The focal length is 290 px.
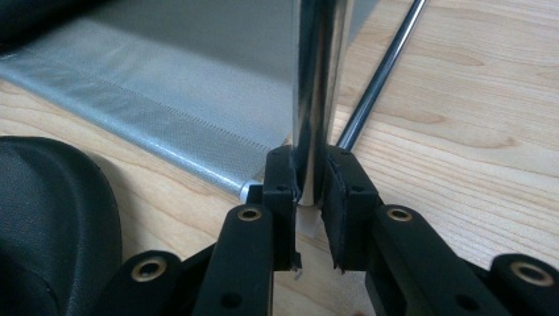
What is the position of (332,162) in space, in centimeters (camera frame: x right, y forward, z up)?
(1.7, 9.0, -0.2)

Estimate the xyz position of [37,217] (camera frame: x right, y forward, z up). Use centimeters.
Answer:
(-9.2, 10.9, -2.3)

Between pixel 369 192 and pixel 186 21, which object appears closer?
pixel 369 192

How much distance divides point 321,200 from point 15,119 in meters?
0.192

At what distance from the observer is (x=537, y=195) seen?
12.7 centimetres

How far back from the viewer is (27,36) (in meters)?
0.216

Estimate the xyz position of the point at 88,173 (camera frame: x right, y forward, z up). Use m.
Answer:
(-0.081, 0.121, -0.007)

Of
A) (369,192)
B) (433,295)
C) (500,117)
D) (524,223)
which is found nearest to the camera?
(433,295)

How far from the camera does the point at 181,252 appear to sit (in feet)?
0.392

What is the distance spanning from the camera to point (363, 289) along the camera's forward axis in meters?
0.108

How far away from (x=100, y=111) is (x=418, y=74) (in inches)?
7.55

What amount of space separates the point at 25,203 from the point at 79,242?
0.035 meters

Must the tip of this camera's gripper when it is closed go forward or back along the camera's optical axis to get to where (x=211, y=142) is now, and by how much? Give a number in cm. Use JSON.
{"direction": "forward", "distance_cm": 3.6}

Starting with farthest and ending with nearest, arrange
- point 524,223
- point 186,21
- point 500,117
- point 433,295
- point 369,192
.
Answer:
point 186,21 → point 500,117 → point 524,223 → point 369,192 → point 433,295

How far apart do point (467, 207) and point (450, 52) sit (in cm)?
11.7

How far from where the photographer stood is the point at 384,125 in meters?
0.153

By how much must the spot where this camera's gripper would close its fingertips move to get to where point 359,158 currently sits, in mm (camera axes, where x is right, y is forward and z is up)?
(31, 30, 6)

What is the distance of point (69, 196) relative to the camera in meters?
0.111

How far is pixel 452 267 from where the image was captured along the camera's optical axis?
5.3 cm

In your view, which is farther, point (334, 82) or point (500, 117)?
point (500, 117)

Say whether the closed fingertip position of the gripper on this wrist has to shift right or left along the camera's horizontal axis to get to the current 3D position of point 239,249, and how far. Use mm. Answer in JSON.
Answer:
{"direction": "left", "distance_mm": 17}

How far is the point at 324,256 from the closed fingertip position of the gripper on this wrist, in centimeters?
3.4

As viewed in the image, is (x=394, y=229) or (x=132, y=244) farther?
(x=132, y=244)

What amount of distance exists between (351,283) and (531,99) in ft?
0.493

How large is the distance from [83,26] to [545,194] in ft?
1.019

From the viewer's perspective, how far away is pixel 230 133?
153 mm

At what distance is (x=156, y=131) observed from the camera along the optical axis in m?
0.154
